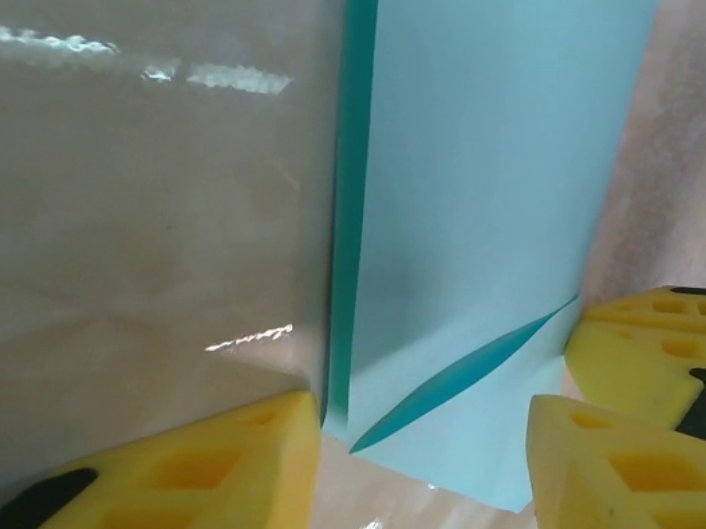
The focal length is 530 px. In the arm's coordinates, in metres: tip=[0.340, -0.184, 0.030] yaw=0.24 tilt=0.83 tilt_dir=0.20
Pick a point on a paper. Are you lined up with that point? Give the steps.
Paper: pixel (501, 14)
Where the gripper would land, going straight down: (373, 380)
Error right in the picture ≈ 0.035 m
Error up in the picture ≈ 0.063 m
Picture right, in the arm's axes = (cos(yaw), sin(yaw)) = (cos(0.24), sin(0.24)) = (0.971, 0.238)
Picture up, in the arm's axes = (-sin(yaw), cos(yaw)) = (-0.238, 0.971)
Move = error right × picture right + error up × picture up = 0.035 × (0.971, 0.238) + 0.063 × (-0.238, 0.971) = (0.019, 0.070) m
Goal = tip + move = (0.340, -0.184) + (0.019, 0.070) = (0.359, -0.114) m
Length of the move = √(0.019² + 0.070²) = 0.073 m
Lined up (within 0.02 m)? 0.073 ≥ 0.02, so no
